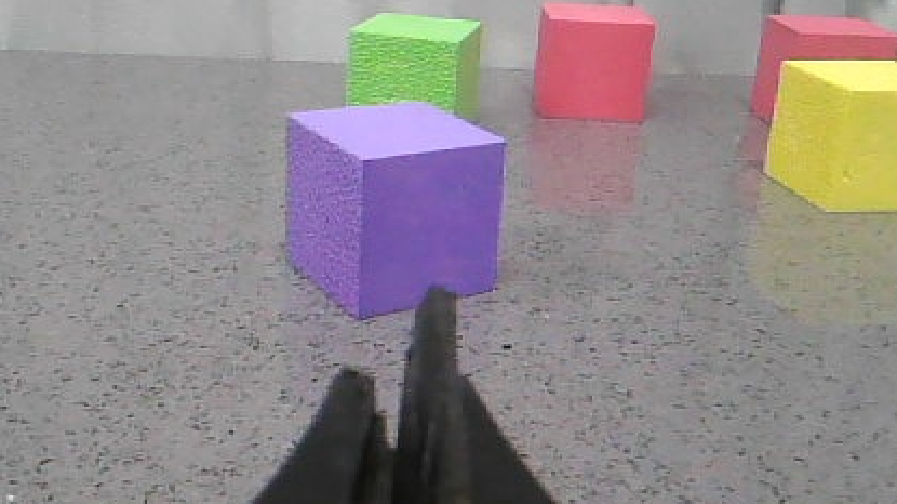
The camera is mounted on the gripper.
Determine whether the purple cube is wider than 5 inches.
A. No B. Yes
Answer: A
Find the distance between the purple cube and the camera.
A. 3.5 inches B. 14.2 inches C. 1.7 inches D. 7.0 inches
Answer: B
